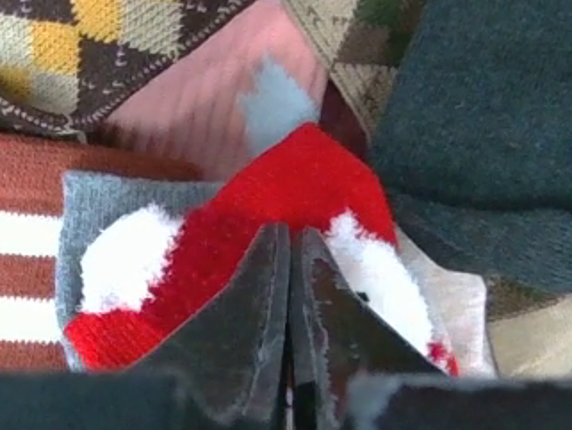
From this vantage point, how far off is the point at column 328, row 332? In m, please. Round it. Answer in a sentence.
The point at column 328, row 332 appears at a camera distance of 0.09 meters.
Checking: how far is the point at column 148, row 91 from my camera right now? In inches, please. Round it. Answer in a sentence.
The point at column 148, row 91 has a depth from the camera of 7 inches.
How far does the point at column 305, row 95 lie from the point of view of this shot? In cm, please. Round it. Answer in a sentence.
From the lens, the point at column 305, row 95 is about 20 centimeters away.
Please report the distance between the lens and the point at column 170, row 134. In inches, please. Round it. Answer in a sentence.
The point at column 170, row 134 is at a depth of 8 inches.
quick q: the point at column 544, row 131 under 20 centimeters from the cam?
yes
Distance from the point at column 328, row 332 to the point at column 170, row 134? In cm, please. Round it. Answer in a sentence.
A straight line from the point at column 170, row 134 to the point at column 328, row 332 would be 11 centimeters long.
